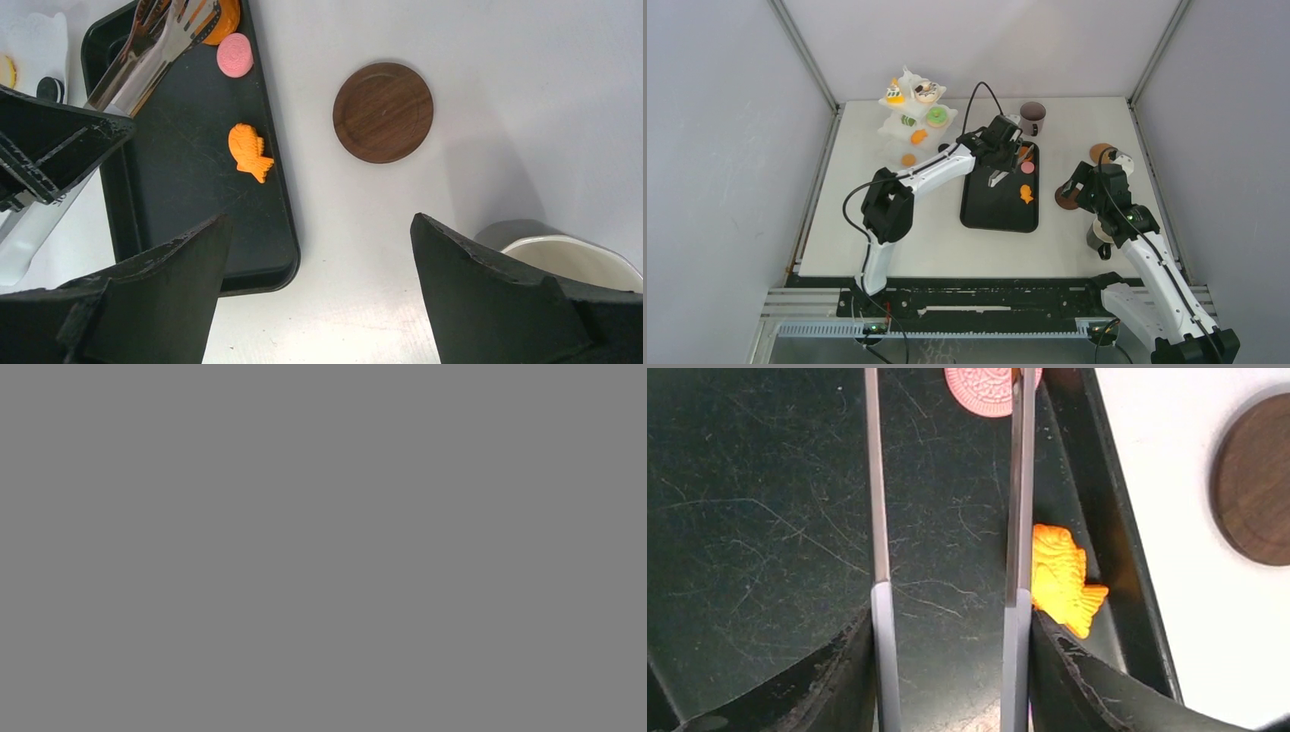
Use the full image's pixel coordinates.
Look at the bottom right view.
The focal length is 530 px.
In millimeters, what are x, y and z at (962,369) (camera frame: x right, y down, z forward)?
(-3, -79, 232)

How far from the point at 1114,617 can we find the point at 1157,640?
0.96 inches

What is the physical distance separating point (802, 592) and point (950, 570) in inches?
2.74

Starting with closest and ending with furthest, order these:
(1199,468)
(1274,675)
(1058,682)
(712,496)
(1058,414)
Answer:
(1058,682), (712,496), (1058,414), (1199,468), (1274,675)

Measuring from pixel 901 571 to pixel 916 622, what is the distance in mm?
26

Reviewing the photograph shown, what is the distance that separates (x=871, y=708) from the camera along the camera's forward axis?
0.379ft

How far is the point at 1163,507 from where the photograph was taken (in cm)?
27.2

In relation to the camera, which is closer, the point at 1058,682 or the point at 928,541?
the point at 1058,682

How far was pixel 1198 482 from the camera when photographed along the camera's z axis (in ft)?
0.90

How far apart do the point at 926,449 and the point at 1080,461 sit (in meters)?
0.07

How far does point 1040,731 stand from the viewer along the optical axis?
0.11 meters

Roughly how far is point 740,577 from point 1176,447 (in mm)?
219

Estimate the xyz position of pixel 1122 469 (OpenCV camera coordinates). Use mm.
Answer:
(76, -40, 264)

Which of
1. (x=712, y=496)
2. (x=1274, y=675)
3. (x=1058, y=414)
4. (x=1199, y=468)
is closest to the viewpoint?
(x=712, y=496)

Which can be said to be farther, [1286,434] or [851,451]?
[1286,434]

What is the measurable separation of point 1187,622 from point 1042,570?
0.325 ft

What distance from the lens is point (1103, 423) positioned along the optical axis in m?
0.23

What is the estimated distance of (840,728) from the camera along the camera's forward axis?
86mm

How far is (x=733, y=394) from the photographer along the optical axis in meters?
0.22

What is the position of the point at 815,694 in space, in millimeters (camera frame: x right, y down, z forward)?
(-25, 24, 85)

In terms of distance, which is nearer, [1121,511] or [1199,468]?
[1121,511]

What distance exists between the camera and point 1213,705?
0.974 ft

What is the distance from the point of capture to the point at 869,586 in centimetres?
24.5
